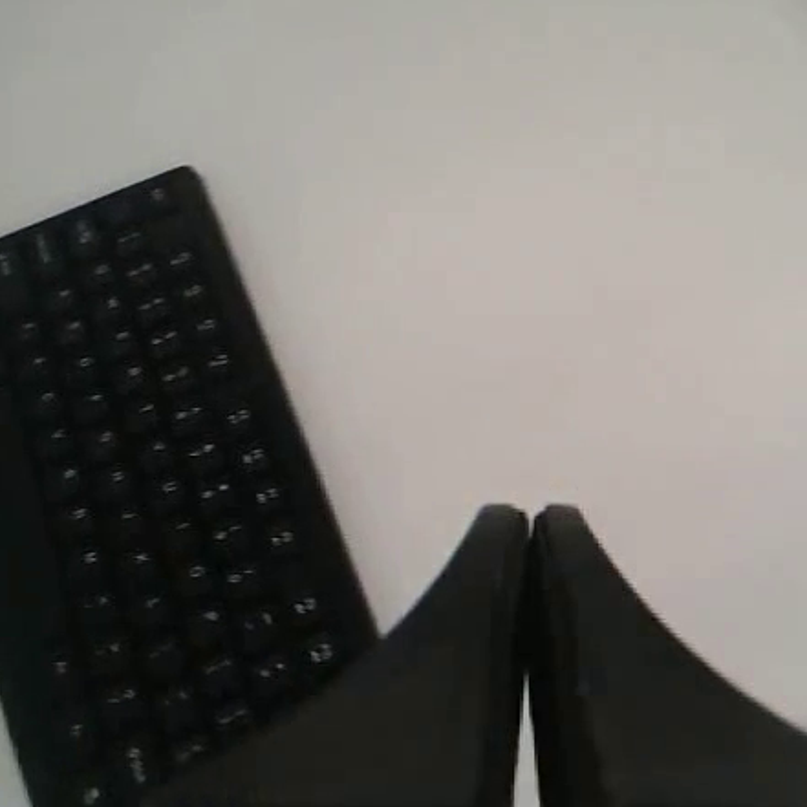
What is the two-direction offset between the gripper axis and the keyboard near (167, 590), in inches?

5.4 to the left, then 5.3 down

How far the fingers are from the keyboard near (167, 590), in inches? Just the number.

11.0

